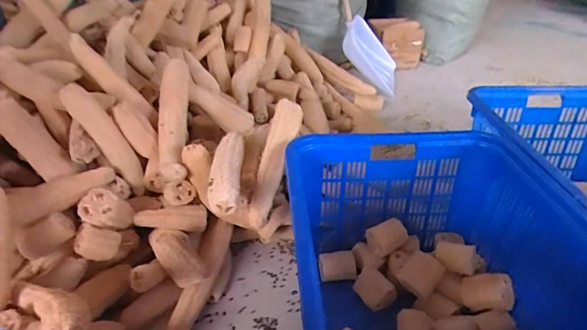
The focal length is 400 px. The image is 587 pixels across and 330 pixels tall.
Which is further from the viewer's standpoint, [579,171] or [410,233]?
[579,171]

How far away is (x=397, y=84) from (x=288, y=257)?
1.935m

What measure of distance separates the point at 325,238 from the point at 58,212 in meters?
0.737

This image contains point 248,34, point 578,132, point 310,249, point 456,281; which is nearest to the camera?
point 310,249

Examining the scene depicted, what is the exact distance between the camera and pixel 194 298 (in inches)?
40.00

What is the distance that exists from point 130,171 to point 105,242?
0.244m

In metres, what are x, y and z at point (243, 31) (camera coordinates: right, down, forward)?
(-0.250, -0.665, 1.979)

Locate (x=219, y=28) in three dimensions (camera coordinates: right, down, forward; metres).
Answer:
(-0.362, -0.669, 1.949)

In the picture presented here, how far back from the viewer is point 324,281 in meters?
1.114

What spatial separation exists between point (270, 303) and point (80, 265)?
493mm

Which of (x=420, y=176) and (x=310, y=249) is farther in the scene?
(x=420, y=176)

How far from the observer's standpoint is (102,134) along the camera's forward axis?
3.593ft

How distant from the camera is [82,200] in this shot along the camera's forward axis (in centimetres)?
99.1

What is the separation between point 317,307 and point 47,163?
2.779 feet

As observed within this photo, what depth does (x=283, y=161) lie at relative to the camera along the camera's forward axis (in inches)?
39.44

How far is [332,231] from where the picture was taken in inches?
48.26

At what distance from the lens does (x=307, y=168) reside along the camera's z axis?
108.3 cm

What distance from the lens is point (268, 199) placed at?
3.366 feet

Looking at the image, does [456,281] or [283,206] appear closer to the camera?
[456,281]

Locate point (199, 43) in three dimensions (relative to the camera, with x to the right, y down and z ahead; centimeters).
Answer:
(-46.9, -60.7, 198.5)

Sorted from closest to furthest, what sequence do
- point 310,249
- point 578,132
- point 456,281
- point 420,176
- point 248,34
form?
point 310,249, point 456,281, point 420,176, point 578,132, point 248,34

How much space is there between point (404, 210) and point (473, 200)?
0.196 meters

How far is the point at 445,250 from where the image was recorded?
1037 millimetres
